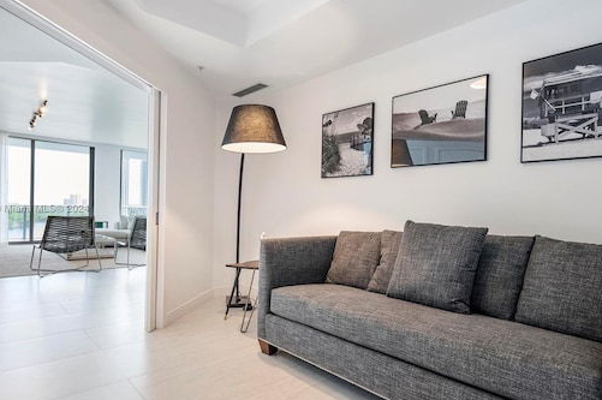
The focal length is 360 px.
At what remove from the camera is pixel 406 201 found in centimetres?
268

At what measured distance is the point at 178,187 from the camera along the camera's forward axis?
3381 mm

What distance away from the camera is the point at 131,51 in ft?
8.78

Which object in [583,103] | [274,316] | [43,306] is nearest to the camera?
[583,103]

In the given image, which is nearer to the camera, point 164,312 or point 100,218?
point 164,312

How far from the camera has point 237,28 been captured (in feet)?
9.39

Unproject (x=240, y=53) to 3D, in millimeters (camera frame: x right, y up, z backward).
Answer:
(-487, 1205, -3005)

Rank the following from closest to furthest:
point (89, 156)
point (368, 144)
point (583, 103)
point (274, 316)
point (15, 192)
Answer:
point (583, 103) < point (274, 316) < point (368, 144) < point (15, 192) < point (89, 156)

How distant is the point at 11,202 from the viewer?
6528 mm

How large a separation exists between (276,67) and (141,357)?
8.35ft

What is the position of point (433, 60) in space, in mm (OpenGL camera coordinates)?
(965, 1010, -2568)

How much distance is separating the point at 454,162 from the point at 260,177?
218 centimetres

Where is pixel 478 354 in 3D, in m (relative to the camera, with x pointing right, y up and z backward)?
(0.70, -0.61, -1.36)

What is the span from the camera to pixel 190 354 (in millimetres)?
2457

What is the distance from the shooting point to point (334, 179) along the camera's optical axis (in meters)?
3.23

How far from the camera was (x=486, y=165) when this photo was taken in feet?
7.42

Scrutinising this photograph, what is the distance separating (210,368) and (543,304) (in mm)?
1901

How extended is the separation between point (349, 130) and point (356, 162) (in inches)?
11.8

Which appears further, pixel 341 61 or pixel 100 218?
pixel 100 218

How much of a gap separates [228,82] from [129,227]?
15.6ft

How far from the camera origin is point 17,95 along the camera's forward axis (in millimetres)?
5194

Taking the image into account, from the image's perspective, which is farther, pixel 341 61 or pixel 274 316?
pixel 341 61

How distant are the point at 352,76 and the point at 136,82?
69.9 inches
